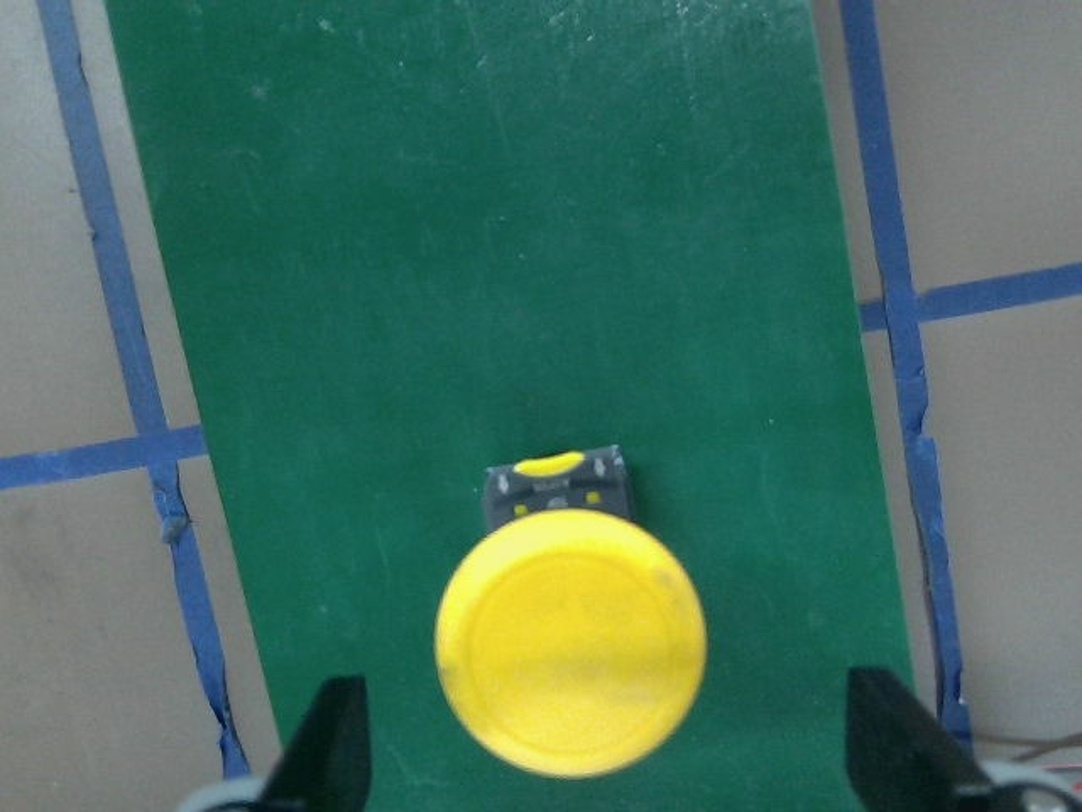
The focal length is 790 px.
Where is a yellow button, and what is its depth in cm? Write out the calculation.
Position in the image: (572, 633)
Edges: (437, 642), (705, 642)
Span in the image = 705 − 437 = 268 px
True span ≈ 5.1 cm
Depth = focal length × true span / span in the image = 790 × 5.1 / 268 = 15.0 cm
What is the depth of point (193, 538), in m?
0.257
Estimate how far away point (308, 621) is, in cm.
18.4
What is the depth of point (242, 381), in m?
0.178
